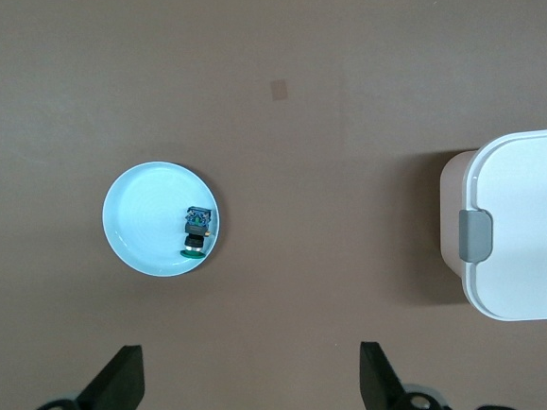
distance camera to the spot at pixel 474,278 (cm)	45.5
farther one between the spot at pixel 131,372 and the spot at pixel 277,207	spot at pixel 277,207
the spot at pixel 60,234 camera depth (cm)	60.9
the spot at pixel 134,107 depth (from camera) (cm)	57.7
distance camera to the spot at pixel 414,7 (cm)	54.9
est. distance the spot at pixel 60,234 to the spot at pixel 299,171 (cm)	41.1
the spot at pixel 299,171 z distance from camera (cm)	58.8
